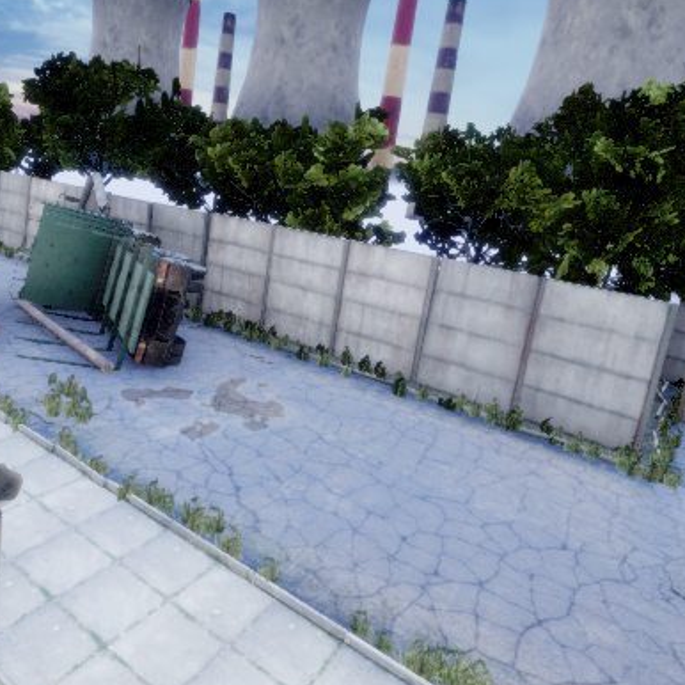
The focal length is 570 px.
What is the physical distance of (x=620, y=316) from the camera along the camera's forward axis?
14537 millimetres

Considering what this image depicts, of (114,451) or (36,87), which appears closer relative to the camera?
(114,451)

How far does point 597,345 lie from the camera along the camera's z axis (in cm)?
1489

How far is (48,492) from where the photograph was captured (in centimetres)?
892

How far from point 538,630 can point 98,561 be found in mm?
5990

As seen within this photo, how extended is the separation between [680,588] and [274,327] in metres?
12.4

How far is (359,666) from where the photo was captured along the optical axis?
23.8 feet

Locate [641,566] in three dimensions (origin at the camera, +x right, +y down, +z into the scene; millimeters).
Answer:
(4724, 3534, 10591)

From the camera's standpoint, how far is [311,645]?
738 cm

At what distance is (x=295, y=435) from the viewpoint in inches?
496

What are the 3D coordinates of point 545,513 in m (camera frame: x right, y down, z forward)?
(3.61, 3.04, 11.61)

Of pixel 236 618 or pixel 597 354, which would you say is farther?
pixel 597 354

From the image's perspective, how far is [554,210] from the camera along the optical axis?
1736cm

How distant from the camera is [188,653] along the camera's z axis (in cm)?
681

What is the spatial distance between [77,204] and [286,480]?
18.3m

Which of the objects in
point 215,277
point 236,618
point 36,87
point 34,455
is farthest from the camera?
point 36,87

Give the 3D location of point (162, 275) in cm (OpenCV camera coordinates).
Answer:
(-461, -172, 1381)

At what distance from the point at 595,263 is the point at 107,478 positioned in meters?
14.9

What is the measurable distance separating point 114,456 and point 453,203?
1450 cm

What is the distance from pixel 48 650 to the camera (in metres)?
6.37

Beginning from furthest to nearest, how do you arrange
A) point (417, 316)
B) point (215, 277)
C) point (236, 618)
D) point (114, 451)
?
point (215, 277), point (417, 316), point (114, 451), point (236, 618)

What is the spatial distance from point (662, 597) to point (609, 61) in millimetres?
85321
